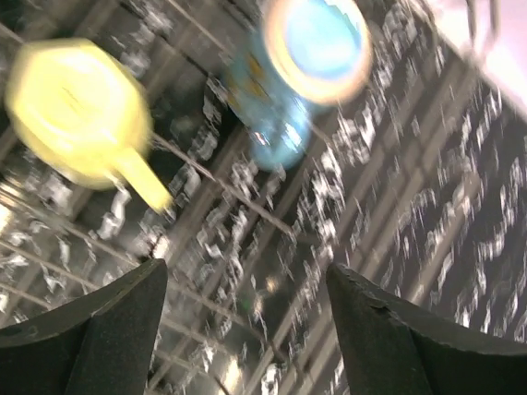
(1) Would a person facing the camera see the light-blue mug located at (x=309, y=55) to the left of the yellow mug located at (x=78, y=111)?
Solution: Yes
(2) If the light-blue mug located at (x=309, y=55) shifted slightly right in the frame, would the horizontal distance between the light-blue mug located at (x=309, y=55) and the yellow mug located at (x=78, y=111) shrink?
Solution: No
